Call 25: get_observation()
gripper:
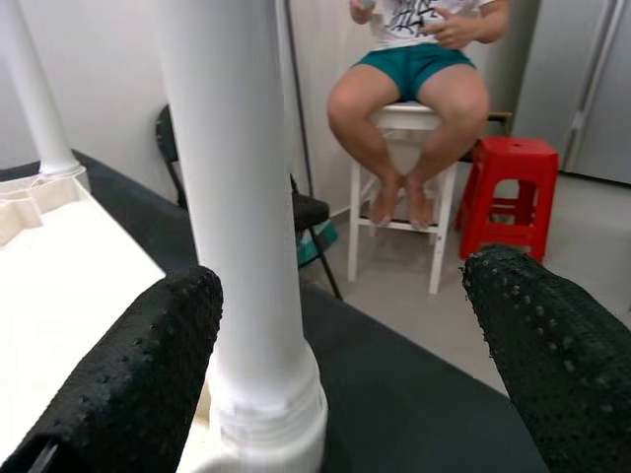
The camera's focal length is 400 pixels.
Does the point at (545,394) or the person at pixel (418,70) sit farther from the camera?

The person at pixel (418,70).

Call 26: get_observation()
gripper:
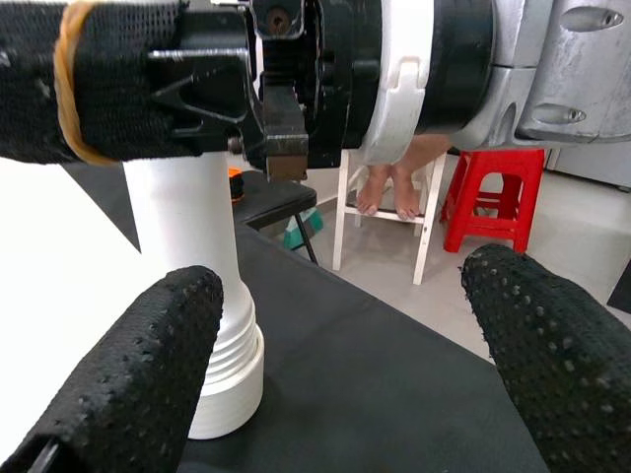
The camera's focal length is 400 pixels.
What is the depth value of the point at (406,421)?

20.4cm.

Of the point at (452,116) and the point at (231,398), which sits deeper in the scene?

The point at (231,398).

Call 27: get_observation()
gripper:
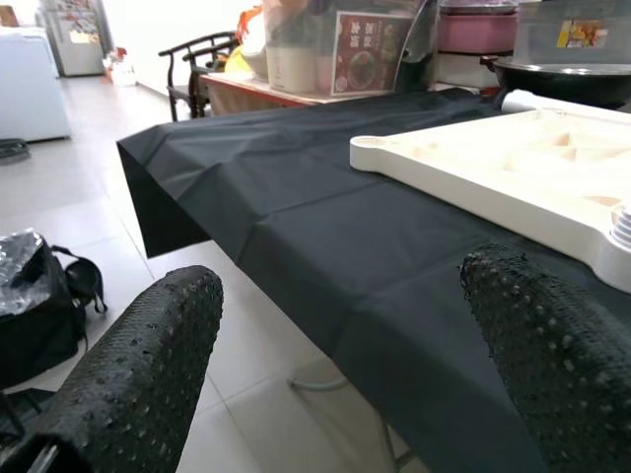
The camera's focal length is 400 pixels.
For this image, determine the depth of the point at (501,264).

8.5cm.

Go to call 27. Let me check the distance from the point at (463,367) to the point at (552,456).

17.3cm.

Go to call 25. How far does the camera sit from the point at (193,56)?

13.1cm.

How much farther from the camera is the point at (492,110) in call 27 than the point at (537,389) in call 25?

83.1cm.

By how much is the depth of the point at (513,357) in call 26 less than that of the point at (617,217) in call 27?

24.9cm.

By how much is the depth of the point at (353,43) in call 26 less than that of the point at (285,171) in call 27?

45.3cm.

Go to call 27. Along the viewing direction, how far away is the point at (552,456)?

7.1cm.

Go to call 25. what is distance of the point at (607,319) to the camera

6.7cm.

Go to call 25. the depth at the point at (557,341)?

6.7cm.

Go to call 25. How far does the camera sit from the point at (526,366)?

7.6cm.

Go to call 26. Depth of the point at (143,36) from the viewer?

7.3cm.

